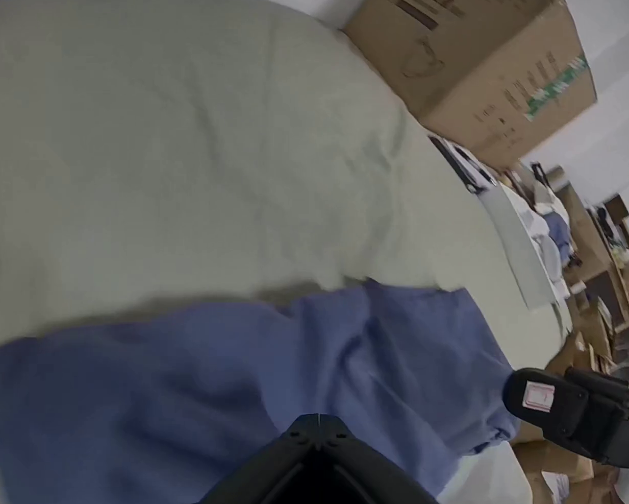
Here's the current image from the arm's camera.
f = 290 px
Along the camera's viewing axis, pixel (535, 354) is 39 cm out.
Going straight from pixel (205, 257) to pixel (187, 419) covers 10 cm.
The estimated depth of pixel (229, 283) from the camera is 18 cm.
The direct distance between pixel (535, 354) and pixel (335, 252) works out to 43 cm.
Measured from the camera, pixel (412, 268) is 29 cm away.
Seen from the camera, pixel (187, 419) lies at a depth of 12 cm.
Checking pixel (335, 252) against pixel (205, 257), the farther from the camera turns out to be pixel (335, 252).
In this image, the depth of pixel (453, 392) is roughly 20 cm.
